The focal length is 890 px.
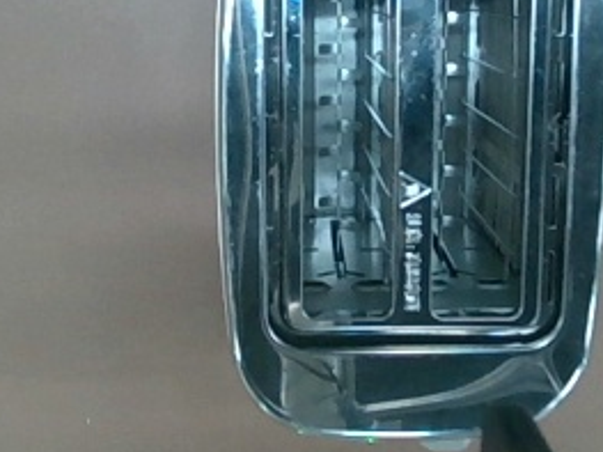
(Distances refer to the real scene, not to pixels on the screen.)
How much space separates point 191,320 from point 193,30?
0.177m

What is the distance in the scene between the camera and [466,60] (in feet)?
1.366

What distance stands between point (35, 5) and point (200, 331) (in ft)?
0.724

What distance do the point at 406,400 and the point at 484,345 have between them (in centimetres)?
3.9

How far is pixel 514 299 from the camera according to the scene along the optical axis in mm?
375

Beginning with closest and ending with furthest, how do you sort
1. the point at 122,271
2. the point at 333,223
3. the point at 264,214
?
the point at 264,214 → the point at 333,223 → the point at 122,271

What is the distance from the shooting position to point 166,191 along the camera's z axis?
1.760ft

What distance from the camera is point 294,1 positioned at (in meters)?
0.333

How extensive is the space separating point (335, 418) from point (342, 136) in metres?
0.143

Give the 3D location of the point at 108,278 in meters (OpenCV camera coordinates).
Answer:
(-0.118, 0.031, 0.551)

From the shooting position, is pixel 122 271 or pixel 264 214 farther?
pixel 122 271

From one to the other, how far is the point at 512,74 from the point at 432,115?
4.6cm

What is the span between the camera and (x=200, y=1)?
0.506 m

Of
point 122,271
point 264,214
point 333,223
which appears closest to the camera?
point 264,214

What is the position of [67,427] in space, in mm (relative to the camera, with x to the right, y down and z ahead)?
(-147, 125, 576)

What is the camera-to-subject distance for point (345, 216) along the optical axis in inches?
18.37

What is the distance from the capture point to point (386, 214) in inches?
14.57

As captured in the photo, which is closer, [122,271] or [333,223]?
[333,223]

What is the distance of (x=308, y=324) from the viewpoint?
0.367m

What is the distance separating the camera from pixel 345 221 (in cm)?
46.6

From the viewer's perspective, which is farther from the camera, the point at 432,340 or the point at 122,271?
the point at 122,271

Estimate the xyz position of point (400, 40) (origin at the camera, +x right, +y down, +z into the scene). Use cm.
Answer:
(3.8, -7.2, 33.6)

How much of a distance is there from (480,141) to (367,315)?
108mm
